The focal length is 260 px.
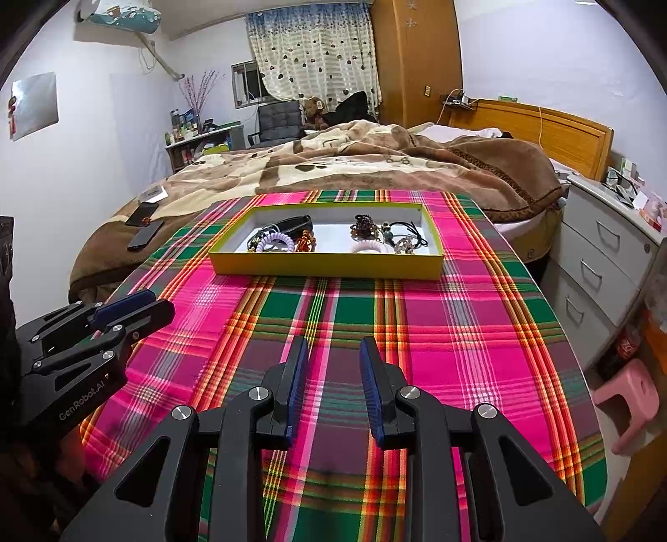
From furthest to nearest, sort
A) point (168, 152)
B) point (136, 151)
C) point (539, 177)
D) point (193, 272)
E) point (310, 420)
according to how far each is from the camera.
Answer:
point (168, 152)
point (136, 151)
point (539, 177)
point (193, 272)
point (310, 420)

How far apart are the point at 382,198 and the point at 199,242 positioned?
0.353m

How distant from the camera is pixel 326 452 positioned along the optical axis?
0.141 metres

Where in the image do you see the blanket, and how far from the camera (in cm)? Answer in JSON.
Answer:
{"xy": [374, 167], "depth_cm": 85.3}

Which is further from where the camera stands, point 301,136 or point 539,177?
point 301,136

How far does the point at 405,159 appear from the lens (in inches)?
38.33

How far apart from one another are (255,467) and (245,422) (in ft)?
0.053

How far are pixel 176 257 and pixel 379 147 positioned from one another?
105.7 cm

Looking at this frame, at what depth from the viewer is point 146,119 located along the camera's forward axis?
1.525 m

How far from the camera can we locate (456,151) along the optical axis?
897 millimetres

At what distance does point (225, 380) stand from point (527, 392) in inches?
9.96

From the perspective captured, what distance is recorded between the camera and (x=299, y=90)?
2123mm

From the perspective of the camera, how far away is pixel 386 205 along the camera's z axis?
14.93 inches

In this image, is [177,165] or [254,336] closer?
[254,336]

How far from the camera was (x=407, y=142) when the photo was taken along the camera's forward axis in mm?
1245

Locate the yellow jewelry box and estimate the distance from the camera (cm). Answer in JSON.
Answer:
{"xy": [325, 265], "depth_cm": 28.0}

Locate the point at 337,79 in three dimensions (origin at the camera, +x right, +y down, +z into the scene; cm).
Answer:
(6.1, -211.5, 210.0)

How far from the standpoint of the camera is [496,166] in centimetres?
73.5

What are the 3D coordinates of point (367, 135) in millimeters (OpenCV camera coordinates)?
(195, -796, 1249)
